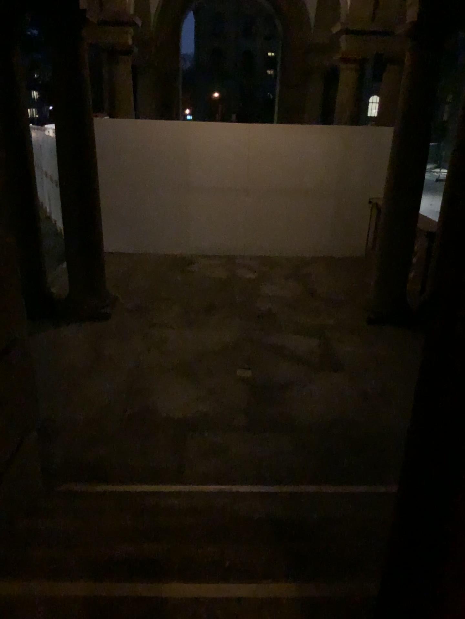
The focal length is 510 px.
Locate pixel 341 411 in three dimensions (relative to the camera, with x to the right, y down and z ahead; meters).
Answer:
(0.91, 0.90, 4.23)

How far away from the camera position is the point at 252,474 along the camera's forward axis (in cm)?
341

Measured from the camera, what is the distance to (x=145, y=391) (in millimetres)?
4438

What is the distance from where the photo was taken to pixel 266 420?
4.09 m

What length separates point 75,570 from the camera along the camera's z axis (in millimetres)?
1906

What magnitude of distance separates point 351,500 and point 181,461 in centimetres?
120

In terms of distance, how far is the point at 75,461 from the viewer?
346 cm

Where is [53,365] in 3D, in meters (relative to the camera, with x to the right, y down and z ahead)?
(-1.68, 0.59, 4.84)

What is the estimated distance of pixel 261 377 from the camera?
474 cm

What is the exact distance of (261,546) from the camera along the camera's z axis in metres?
2.17

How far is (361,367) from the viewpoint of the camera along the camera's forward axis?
4.95 metres

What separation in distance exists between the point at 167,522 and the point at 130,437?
4.61 feet

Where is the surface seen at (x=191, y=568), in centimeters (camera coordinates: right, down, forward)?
(-15, 100, 192)

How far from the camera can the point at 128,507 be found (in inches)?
106
